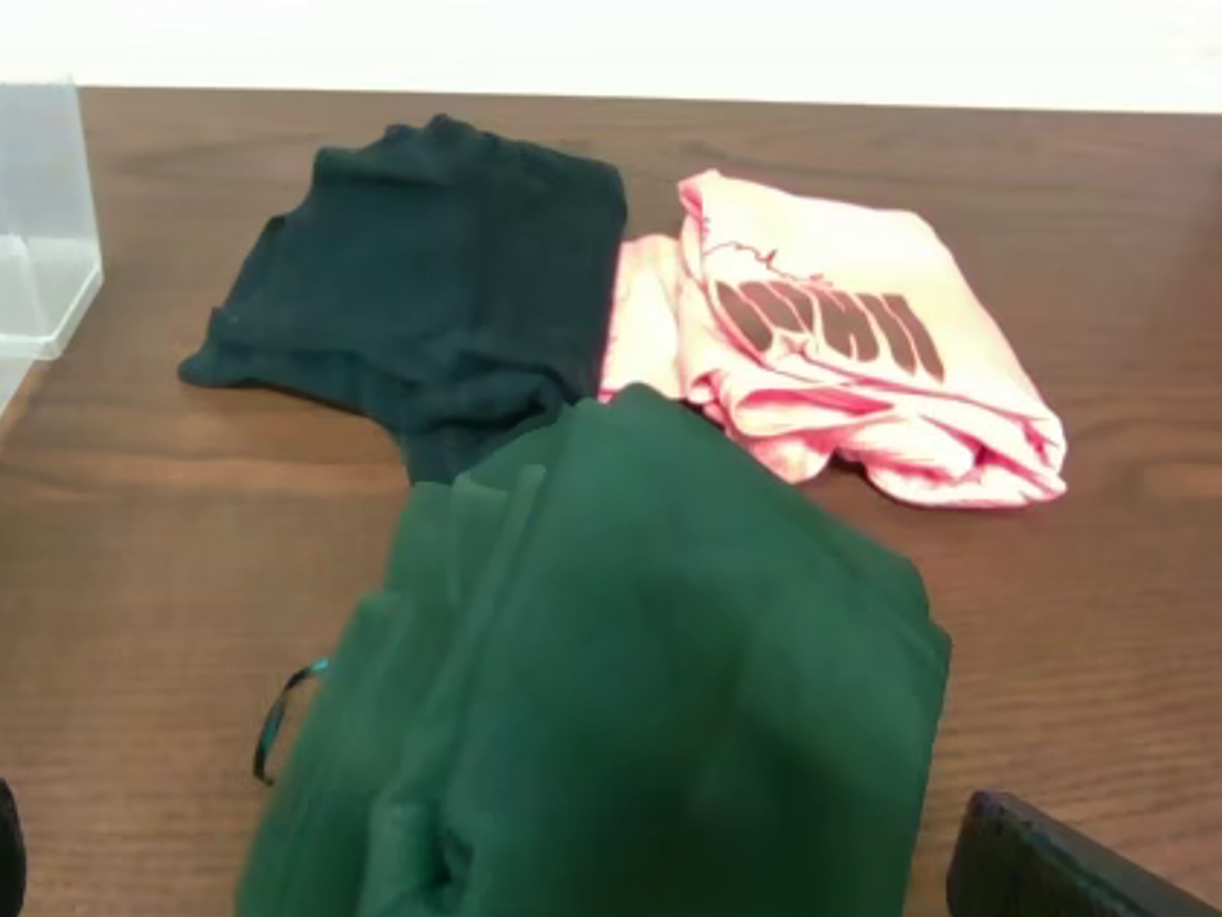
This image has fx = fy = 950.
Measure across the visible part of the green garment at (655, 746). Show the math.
True size ≈ 13.9 cm
Edge pixels: (324, 689), (922, 792)
Size in pixels = √((922 - 324)² + (792 - 689)²) = 607 px
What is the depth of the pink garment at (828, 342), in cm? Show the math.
True size ≈ 15.6 cm
Edge pixels: (615, 298), (1030, 384)
Size in pixels = √((1030 - 615)² + (384 - 298)²) = 424 px
Depth = focal length × true size / size in pixels = 950 × 15.6 / 424 = 35.0 cm
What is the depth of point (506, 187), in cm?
41.3
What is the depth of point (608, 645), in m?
0.188
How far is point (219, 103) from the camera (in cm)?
53.8
